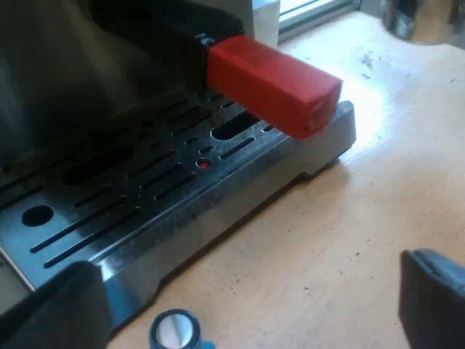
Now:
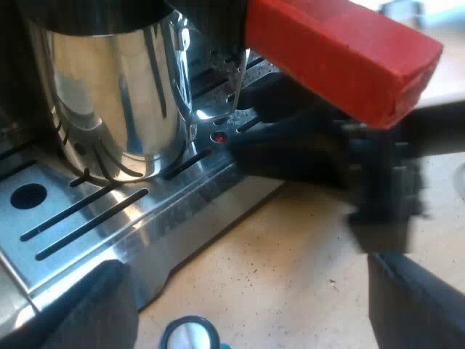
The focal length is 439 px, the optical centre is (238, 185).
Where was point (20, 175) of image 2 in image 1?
[30, 199]
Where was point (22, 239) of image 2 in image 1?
[31, 251]
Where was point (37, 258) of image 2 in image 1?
[45, 266]
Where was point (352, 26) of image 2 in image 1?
[277, 70]
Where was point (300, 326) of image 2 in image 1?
[277, 327]
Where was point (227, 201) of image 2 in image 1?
[211, 218]
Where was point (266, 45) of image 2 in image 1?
[221, 84]
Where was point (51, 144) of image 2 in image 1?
[57, 172]
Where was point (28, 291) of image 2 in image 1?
hidden
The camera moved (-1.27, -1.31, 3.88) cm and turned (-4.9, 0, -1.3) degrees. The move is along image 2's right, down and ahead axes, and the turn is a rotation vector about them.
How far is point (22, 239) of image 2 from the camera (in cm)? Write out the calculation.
Same point in image 1: (31, 251)
Lens distortion: small
Corrected for the turn = (31, 251) rotated by (4.9, 0, 1.3) degrees = (32, 208)
Shift in y = 208 - 239 = -31 px
Pixels from centre = 208 - 185 = 23 px
Depth = (focal length · move down - pixels from centre · move ahead) / shift = (439 · (-1.31) - 23 · 3.88) / (-31) = (-575.09 - 89.24) / (-31) = -664.33 / (-31) = 21.4 cm
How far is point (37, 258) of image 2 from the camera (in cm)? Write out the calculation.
Same point in image 1: (45, 266)
Lens distortion: small
Corrected for the turn = (45, 266) rotated by (4.9, 0, 1.3) degrees = (46, 223)
Shift in y = 223 - 258 = -35 px
Pixels from centre = 223 - 185 = 38 px
Depth = (focal length · move down - pixels from centre · move ahead) / shift = (439 · (-1.31) - 38 · 3.88) / (-35) = (-575.09 - 147.44) / (-35) = -722.53 / (-35) = 20.6 cm
